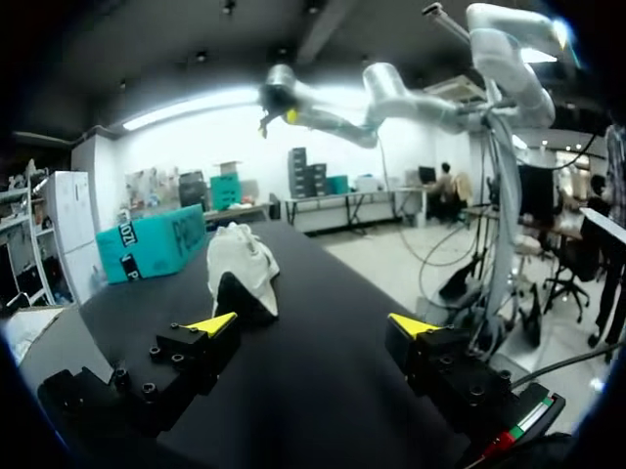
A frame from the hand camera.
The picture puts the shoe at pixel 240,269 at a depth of 0.8 ft.
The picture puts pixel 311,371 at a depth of 0.6 ft.
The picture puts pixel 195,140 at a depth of 8.8 ft.
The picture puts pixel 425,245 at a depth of 8.6 ft.
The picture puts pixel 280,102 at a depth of 1.7 ft.
